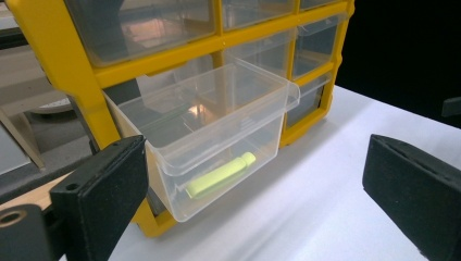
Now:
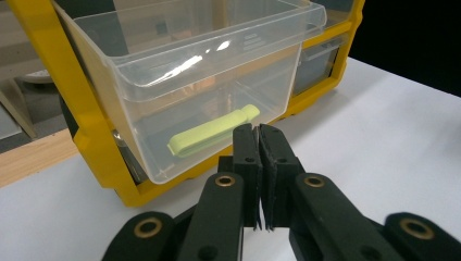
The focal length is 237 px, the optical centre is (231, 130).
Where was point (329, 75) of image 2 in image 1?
[319, 106]
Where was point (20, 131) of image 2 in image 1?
[29, 161]
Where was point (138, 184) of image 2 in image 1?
[156, 216]
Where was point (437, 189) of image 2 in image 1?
hidden
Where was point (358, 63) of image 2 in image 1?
[345, 92]
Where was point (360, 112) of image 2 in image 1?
[348, 139]
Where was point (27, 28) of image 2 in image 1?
[86, 114]
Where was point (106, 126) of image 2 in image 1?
hidden
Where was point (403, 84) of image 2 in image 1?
[386, 110]
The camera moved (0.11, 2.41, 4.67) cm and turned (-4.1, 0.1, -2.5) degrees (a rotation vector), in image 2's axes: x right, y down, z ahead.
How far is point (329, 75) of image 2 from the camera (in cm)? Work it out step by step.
Same point in image 1: (319, 106)
Lens distortion: small
With the camera's turn undone = (319, 106) rotated by (4.1, -0.1, 2.5) degrees = (321, 93)
Shift in y = 93 − 75 = 18 px
Pixels from centre = 93 − 130 = -37 px
Depth = (focal length × move down − pixels from centre × move ahead) / shift = (237 × 2.41 − (-37) × 4.67) / 18 = (571.17 − (-172.79)) / 18 = 743.96 / 18 = 41.3 cm
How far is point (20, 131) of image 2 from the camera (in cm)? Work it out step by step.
Same point in image 1: (29, 161)
Lens distortion: small
With the camera's turn undone = (29, 161) rotated by (4.1, -0.1, 2.5) degrees = (29, 135)
Shift in x = 29 − 20 = 9 px, too small to triangulate
Estimated depth ≈ 117.9 cm
